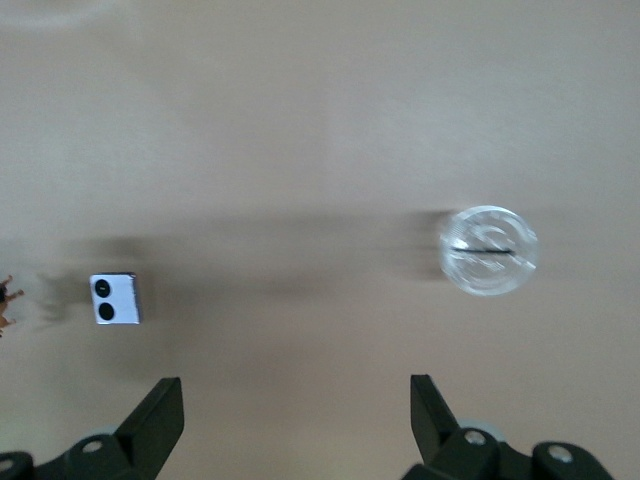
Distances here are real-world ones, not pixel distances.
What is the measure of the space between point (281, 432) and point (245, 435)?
0.213 ft

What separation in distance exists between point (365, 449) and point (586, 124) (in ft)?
1.895

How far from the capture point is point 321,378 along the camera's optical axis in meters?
0.618

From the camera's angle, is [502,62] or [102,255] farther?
[102,255]

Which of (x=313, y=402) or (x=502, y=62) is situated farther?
(x=313, y=402)

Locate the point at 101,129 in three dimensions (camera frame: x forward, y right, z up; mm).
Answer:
(599, -345, 175)

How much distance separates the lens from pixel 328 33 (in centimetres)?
52.5

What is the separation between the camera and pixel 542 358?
55.9cm

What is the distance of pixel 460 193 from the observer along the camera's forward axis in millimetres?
536

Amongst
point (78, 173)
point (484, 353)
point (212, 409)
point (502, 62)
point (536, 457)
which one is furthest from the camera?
point (212, 409)

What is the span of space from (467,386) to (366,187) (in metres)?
0.338

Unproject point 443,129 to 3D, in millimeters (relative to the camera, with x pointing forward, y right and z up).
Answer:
(525, 164, 152)

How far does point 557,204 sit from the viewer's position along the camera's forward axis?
1.704 ft

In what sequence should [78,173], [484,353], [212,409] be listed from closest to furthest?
[484,353], [78,173], [212,409]

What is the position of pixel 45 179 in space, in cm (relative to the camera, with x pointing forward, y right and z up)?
(62.8, -45.4, 10.2)

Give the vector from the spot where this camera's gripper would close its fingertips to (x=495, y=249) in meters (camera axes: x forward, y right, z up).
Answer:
(0.241, 0.192, 0.051)

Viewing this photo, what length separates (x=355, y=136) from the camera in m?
0.544

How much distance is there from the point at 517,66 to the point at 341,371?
1.639 feet

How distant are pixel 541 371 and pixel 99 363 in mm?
724

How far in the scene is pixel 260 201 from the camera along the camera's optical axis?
58.1cm

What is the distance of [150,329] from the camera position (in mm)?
649

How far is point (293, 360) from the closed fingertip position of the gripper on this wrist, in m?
0.476

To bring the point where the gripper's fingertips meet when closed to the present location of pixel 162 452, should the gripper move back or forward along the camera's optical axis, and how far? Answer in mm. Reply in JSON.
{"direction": "back", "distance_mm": 36}

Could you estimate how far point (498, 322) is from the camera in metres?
0.560

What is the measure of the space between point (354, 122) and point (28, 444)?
2.764ft

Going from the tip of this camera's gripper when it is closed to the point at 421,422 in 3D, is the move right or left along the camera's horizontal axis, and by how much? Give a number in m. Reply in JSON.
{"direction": "right", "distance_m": 0.046}

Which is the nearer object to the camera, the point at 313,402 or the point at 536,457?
the point at 536,457
